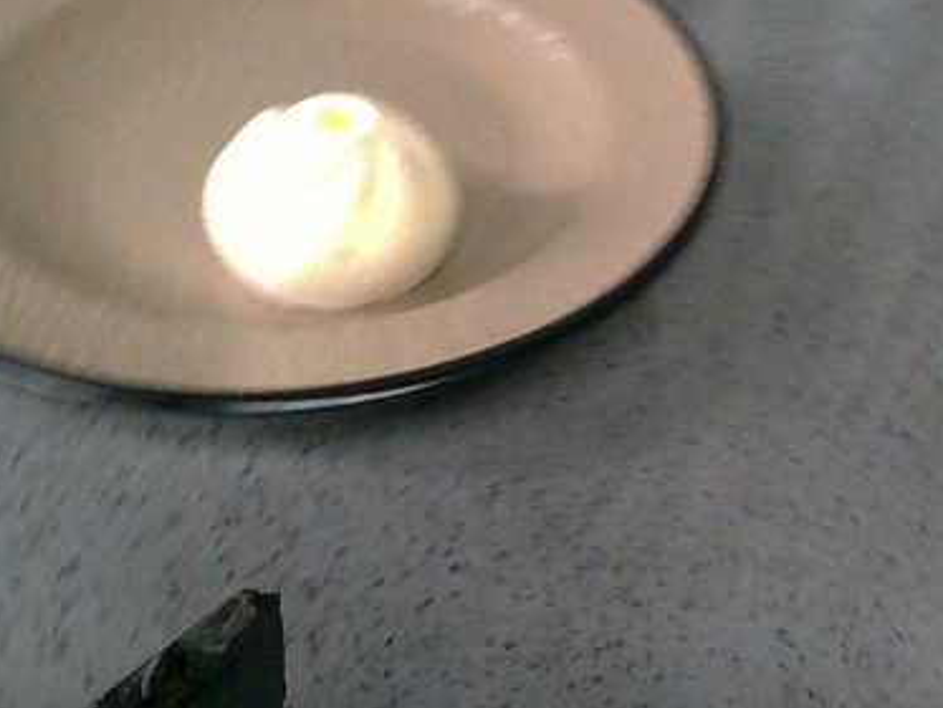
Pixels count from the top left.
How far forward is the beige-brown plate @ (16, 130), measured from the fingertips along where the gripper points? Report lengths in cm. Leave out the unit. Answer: 17.5
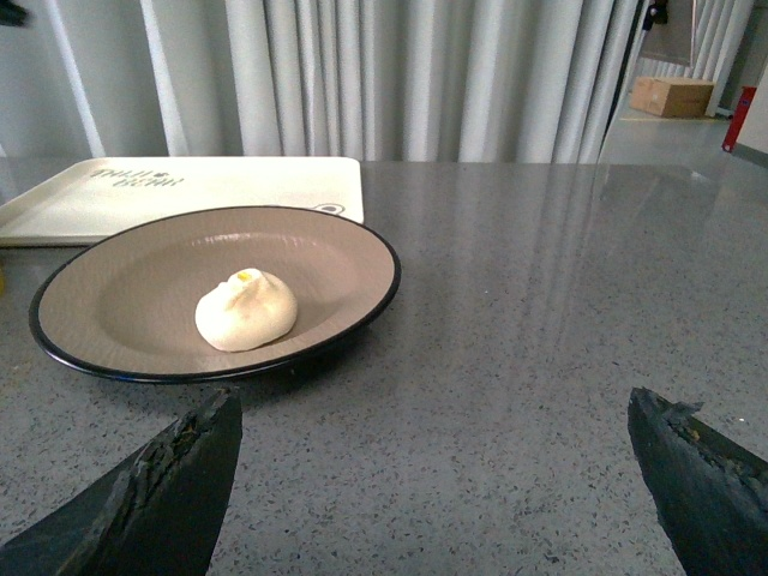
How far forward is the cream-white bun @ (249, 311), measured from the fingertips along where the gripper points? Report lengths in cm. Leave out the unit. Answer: 14.4
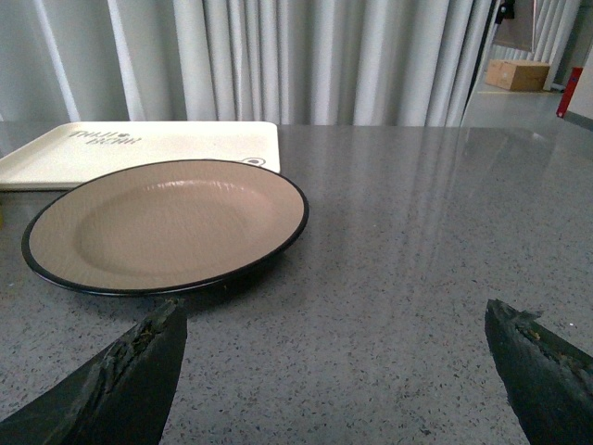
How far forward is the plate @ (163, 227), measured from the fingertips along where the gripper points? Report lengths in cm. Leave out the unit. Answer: 21.4
